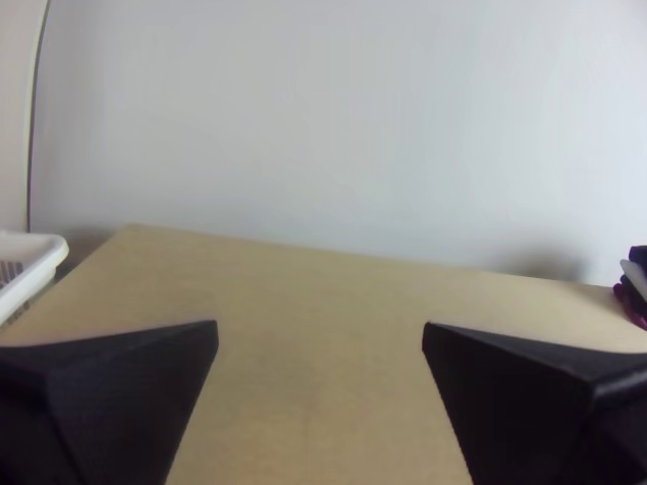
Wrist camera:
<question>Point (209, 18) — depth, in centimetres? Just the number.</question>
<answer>51.4</answer>
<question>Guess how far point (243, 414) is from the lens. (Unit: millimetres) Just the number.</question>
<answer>234</answer>
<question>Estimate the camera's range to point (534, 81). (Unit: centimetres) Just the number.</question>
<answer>59.8</answer>
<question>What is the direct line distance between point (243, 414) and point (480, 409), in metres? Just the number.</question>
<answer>0.209</answer>
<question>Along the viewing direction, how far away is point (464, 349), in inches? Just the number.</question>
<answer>3.2</answer>
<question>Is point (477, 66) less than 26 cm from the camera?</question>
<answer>no</answer>
